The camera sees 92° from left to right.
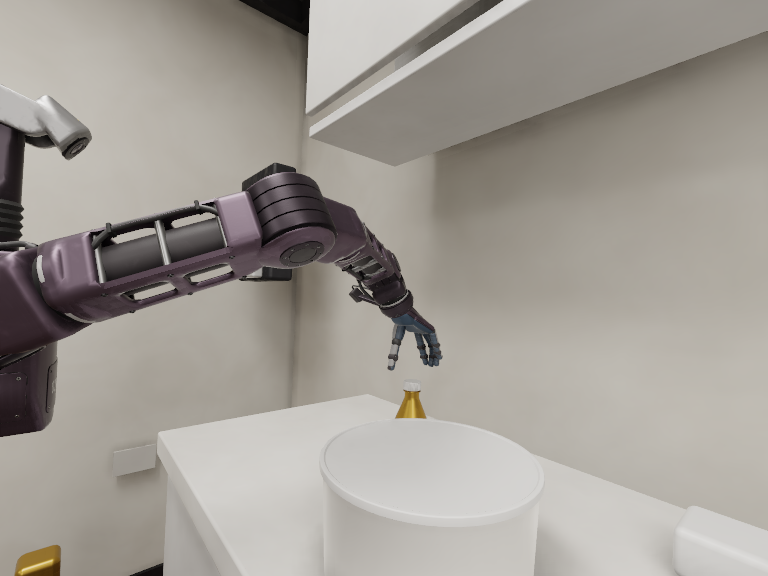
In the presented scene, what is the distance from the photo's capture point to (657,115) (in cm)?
81.1

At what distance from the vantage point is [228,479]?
0.63 metres

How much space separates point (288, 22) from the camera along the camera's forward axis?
6.553 feet

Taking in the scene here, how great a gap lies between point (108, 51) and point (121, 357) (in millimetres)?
1262

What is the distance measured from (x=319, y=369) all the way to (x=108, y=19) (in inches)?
68.51

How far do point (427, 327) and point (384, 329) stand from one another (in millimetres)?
795

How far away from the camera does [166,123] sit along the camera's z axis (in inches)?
65.16

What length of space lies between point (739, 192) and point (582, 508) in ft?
2.15

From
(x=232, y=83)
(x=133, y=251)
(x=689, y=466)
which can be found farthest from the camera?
(x=232, y=83)

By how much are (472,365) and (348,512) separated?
0.85 metres

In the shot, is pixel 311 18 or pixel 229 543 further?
pixel 311 18

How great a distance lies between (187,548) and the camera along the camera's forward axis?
2.224 feet

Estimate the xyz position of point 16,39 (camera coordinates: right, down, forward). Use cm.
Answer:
(-133.5, -90.3, 134.6)

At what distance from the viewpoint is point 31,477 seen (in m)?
1.38

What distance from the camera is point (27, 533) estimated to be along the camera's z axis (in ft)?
4.50

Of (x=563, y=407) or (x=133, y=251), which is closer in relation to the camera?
(x=133, y=251)

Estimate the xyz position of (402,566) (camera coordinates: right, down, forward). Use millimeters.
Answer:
(17, 252, 335)

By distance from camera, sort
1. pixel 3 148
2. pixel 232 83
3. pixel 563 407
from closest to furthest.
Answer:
1. pixel 3 148
2. pixel 563 407
3. pixel 232 83

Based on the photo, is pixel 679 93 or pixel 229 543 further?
pixel 679 93

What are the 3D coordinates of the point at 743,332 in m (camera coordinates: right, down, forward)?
(0.673, 0.083, 0.693)

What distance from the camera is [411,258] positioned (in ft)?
4.52

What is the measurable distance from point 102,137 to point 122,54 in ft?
1.22

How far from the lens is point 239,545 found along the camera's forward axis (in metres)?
0.47
